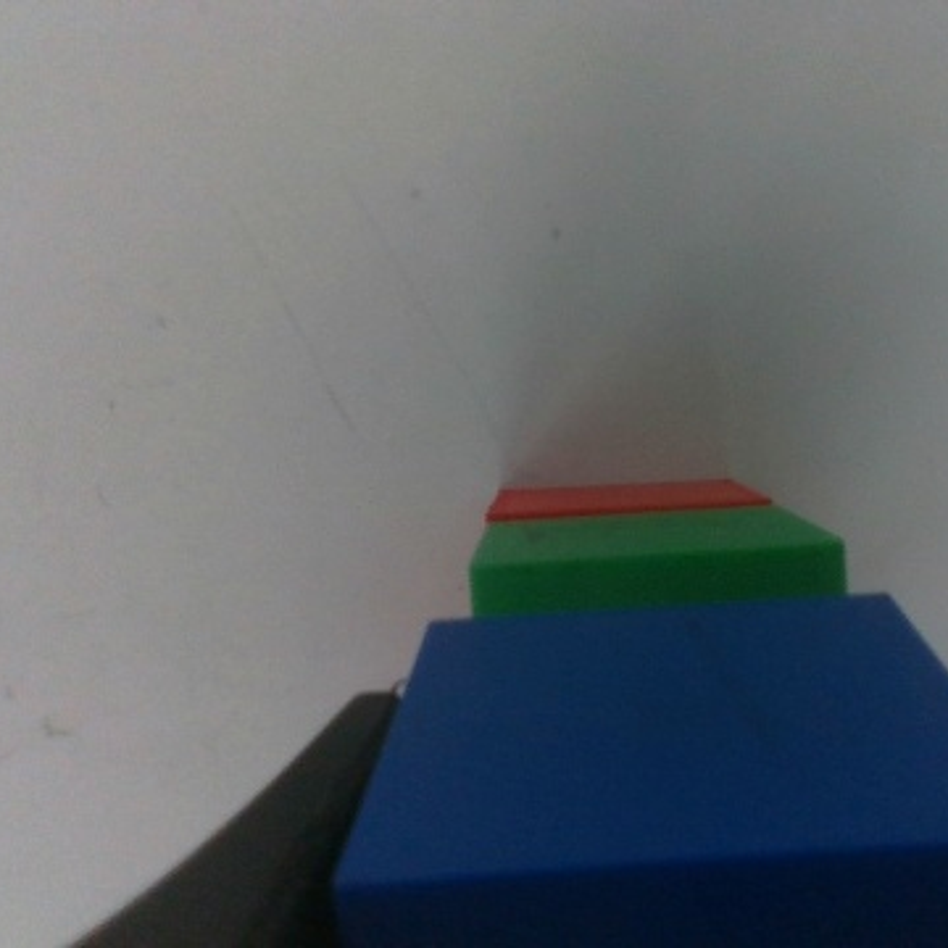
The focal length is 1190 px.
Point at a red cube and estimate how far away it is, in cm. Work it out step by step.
Position in the image: (628, 496)
Endpoints: (490, 506), (758, 493)
Size in pixels = √((758 - 490)² + (506 - 493)²) = 268 px
Real size ≈ 5.4 cm
Distance = focal length · real size / size in pixels = 1190 · 5.4 / 268 = 24.0 cm
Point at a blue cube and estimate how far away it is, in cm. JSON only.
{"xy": [707, 775], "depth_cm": 12.4}
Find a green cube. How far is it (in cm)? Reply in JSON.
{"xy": [657, 559], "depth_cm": 16.0}
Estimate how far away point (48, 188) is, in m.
0.242
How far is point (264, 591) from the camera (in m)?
0.252
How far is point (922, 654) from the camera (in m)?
0.147
